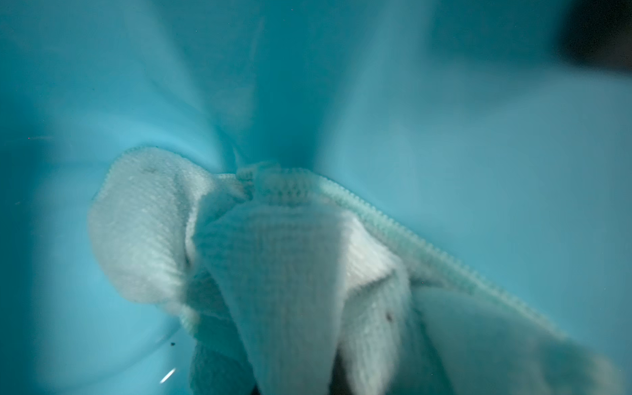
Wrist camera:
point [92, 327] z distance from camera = 3.8 in
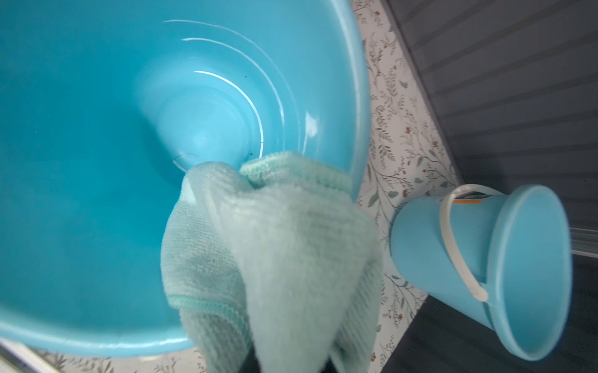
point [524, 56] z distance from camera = 14.0 in
